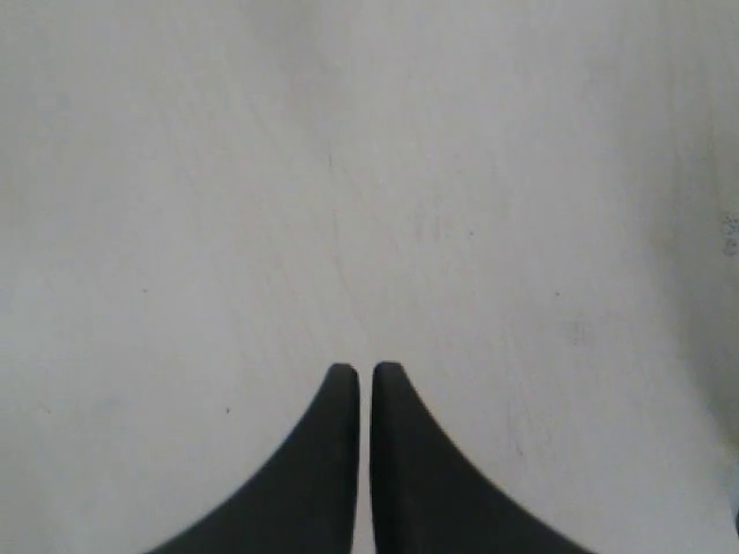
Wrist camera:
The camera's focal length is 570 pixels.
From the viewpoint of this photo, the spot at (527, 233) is 142 mm away.
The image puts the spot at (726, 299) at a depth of 132 mm.
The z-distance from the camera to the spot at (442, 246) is 149 mm.
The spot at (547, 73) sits 137 mm from the camera.
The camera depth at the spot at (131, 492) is 186 mm.
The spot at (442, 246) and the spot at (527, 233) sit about 21 mm from each other.
